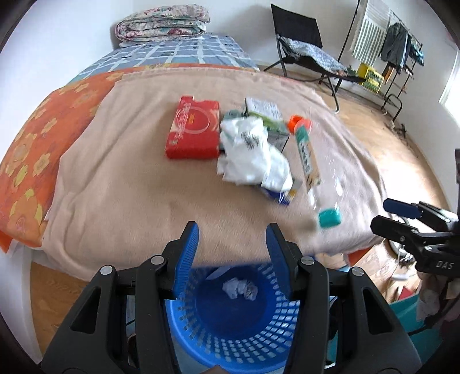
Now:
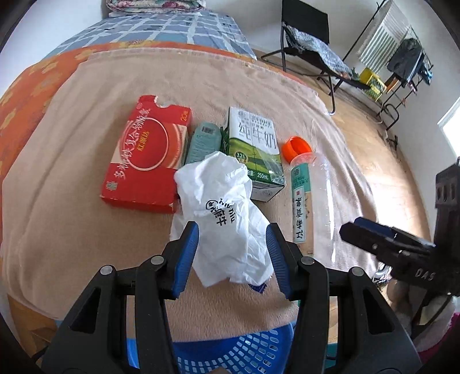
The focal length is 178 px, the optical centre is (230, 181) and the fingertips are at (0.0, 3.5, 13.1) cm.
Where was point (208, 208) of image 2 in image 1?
[242, 137]
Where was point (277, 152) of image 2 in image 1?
[282, 120]
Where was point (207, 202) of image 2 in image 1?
[241, 132]
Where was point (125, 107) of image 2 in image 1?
[170, 104]
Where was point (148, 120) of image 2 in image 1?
[191, 108]
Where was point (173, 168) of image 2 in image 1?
[215, 130]
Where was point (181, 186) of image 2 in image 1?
[225, 128]
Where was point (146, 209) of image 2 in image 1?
[198, 155]
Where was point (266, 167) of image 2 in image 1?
[275, 125]
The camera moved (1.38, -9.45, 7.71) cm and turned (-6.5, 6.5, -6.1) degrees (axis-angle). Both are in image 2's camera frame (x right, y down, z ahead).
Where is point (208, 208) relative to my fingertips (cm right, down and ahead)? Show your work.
Same point in image 1: (242, 137)
Lens distortion: small
Corrected for the turn = (242, 137) rotated by (6.5, -6.5, 6.1) degrees = (228, 116)
Disparity in y = 116 - 208 = -92 px
Pixels from centre = 116 - 181 = -65 px
Depth = (focal length * move down - pixels from centre * move ahead) / disparity = (178 * (-9.45) - (-65) * 7.71) / (-92) = (-1682.1 - (-501.15)) / (-92) = -1180.95 / (-92) = 12.8 cm
Right of the camera = (x - centre x) * depth / focal length = (208 - 230) * 12.8 / 178 = -1.6 cm
Down from the camera = (y - centre y) * depth / focal length = (208 - 181) * 12.8 / 178 = 1.9 cm
From the fingertips = (right, down, depth) - fingertips = (-1.6, 1.9, 12.8) - (0.0, 3.5, 13.1) = (-1.6, -1.6, -0.3) cm
Would the fingertips close on that exact spot? maybe
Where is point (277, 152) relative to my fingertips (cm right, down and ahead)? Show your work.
Same point in image 1: (282, 120)
Lens distortion: too large to triangulate
Estimated depth: about 20.0 cm
Right of the camera: about 5.5 cm
Down from the camera: about -3.4 cm
From the fingertips = (right, down, depth) - fingertips = (5.5, -3.4, 20.0) - (0.0, 3.5, 13.1) = (5.5, -6.9, 6.9) cm
Would the fingertips close on that exact spot? no
